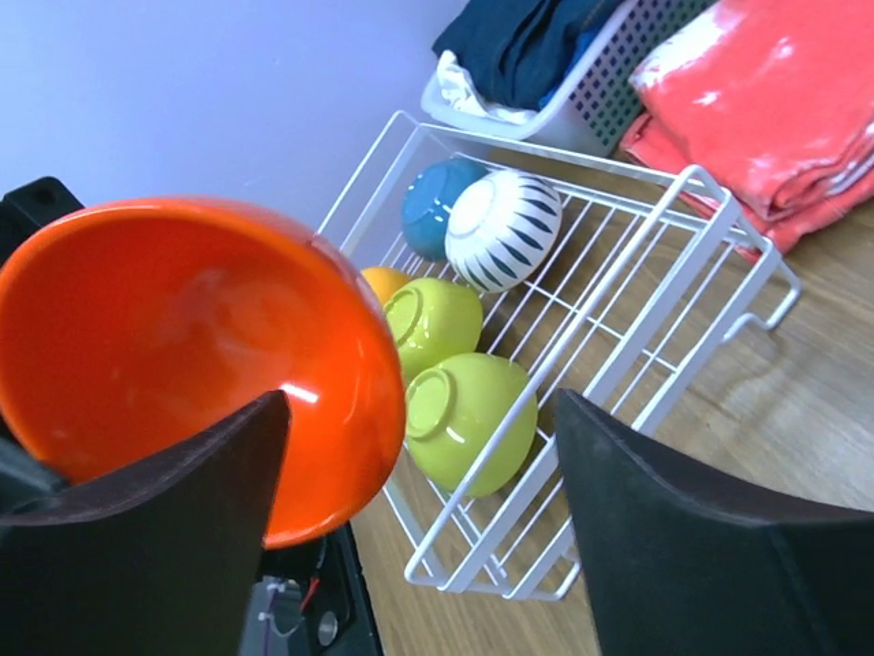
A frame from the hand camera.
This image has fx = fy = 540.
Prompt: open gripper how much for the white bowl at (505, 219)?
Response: Around 10.5 centimetres across.

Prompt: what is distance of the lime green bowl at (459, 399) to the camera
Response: Its depth is about 37.0 centimetres.

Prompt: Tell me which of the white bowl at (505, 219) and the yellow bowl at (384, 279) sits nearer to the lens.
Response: The white bowl is nearer the lens.

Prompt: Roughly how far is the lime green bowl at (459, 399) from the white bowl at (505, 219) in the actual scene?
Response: Around 15.2 centimetres.

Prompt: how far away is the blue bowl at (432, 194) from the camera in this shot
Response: I'd say 53.4 centimetres.

